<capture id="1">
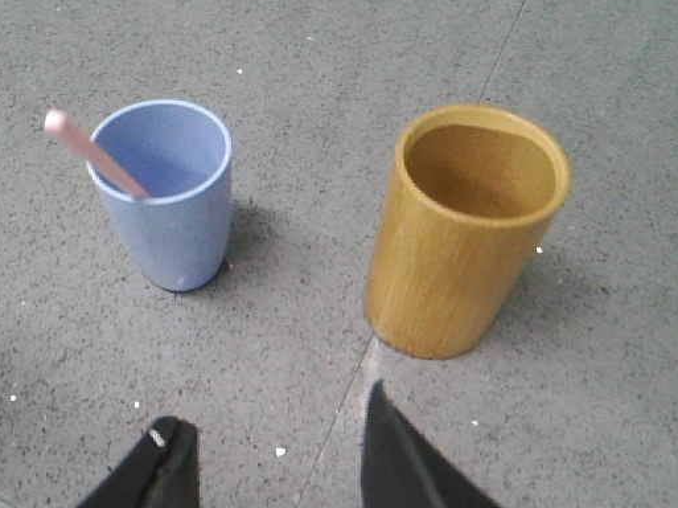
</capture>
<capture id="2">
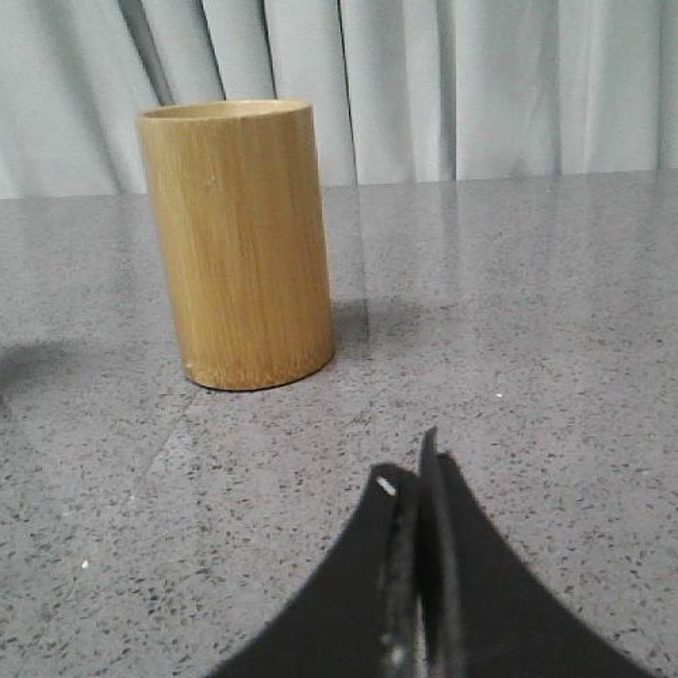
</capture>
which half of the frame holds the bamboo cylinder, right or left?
left
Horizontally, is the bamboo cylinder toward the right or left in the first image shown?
right
